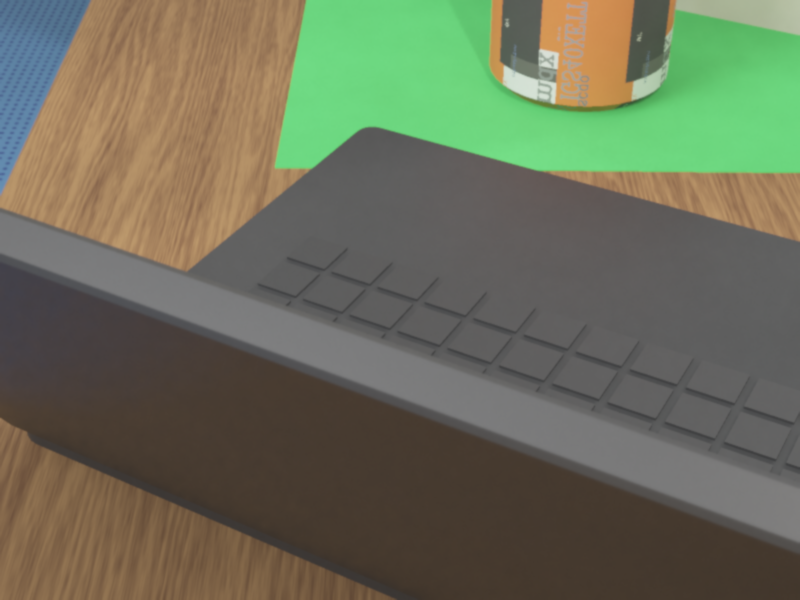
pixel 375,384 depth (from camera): 17 centimetres.
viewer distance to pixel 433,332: 45 centimetres.
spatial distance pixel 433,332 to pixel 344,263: 5 centimetres.
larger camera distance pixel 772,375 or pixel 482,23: Pixel 482,23.
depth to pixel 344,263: 49 centimetres.
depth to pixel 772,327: 46 centimetres.
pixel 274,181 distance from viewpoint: 56 centimetres.
